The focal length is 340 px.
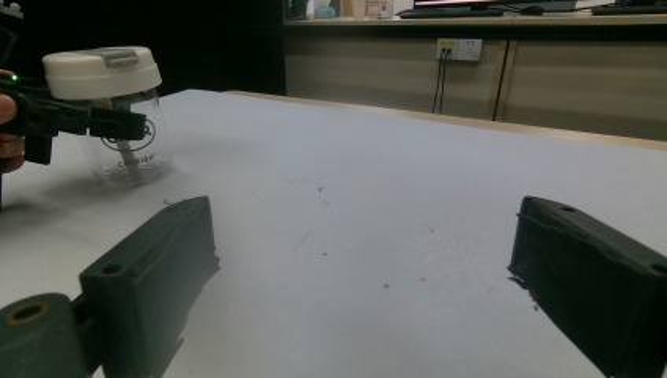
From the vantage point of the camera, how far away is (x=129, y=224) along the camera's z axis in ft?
0.86

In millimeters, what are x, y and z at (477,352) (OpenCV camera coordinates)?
(67, 76, 157)

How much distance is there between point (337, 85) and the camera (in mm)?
1667

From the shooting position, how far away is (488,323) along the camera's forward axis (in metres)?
0.17

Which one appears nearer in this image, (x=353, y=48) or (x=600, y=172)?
(x=600, y=172)

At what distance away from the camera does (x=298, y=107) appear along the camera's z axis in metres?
0.54

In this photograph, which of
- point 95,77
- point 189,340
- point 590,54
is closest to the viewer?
point 189,340

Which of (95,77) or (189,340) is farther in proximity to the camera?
(95,77)

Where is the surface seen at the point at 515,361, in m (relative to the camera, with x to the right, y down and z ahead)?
(0.082, 0.078, 0.153)

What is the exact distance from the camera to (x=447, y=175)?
31.6 cm

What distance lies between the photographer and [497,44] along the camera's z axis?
1317mm

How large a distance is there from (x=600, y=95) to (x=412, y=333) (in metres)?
1.48

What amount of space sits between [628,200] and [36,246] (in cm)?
44.5

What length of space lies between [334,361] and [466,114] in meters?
1.50

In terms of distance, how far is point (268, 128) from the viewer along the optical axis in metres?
0.46

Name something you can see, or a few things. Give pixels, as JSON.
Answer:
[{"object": "clear cup", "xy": [126, 145]}]

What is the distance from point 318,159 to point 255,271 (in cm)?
17.0

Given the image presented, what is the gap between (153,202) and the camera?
0.29 m
